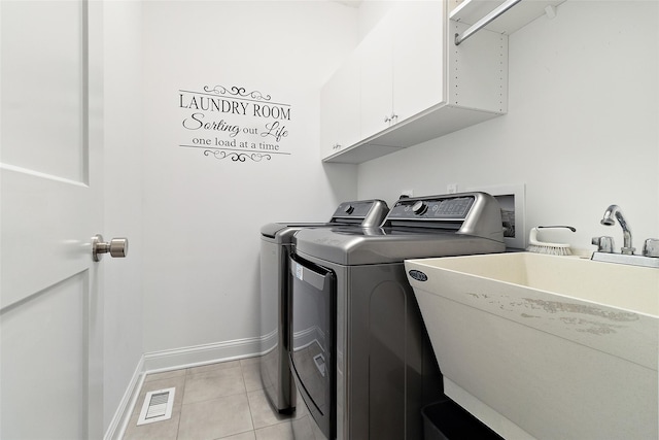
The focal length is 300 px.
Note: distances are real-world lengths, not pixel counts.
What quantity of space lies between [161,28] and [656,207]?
9.31ft

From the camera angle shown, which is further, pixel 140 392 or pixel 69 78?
pixel 140 392

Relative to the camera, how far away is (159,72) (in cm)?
210

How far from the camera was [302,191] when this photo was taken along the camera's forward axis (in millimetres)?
2494

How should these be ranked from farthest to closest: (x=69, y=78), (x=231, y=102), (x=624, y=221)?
(x=231, y=102) → (x=624, y=221) → (x=69, y=78)

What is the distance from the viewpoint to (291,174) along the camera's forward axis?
2.46 metres

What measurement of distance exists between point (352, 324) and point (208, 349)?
178cm

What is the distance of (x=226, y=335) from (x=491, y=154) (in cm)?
216

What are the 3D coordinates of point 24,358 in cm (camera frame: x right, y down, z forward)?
(-48, 22, 46)

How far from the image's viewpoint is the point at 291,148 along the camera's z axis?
2.46m

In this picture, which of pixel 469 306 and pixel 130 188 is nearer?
pixel 469 306

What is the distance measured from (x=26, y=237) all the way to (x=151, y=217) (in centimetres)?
182

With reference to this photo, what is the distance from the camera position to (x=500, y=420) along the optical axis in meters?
0.78

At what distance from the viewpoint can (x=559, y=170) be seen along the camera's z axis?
1157 millimetres

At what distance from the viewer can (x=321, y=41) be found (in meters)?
2.55

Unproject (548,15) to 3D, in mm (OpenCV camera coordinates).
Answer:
(871, -811, 1174)

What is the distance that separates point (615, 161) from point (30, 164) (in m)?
1.55

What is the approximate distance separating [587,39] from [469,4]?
437mm

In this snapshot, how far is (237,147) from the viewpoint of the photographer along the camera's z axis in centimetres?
230

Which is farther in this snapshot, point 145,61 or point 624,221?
point 145,61

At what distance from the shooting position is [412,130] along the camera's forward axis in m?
1.62

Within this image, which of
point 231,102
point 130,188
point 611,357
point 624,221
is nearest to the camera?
point 611,357

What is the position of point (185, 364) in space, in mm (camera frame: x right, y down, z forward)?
(-1051, 1054, 2158)
